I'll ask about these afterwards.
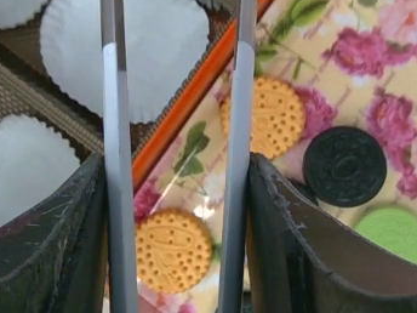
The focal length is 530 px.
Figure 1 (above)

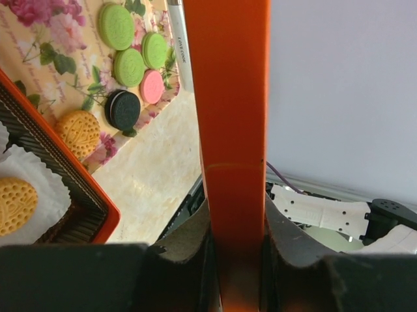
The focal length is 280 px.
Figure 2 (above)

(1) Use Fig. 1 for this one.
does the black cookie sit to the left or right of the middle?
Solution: right
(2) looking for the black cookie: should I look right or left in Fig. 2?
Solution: left
